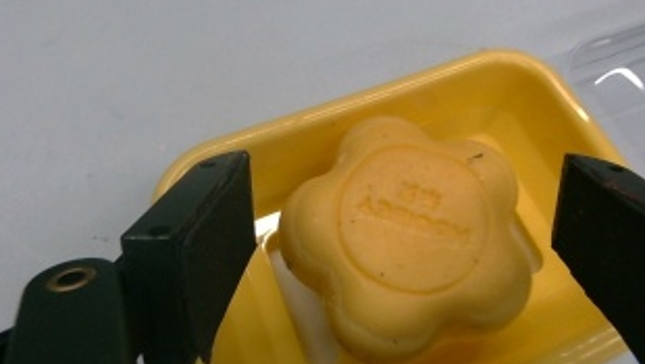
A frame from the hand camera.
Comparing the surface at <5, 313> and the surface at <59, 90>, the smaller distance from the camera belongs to the surface at <5, 313>.
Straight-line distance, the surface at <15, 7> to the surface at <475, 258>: 217 millimetres.
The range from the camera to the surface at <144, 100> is 181 millimetres.
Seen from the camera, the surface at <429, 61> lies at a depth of 184 millimetres.
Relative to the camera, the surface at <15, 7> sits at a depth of 203 millimetres.
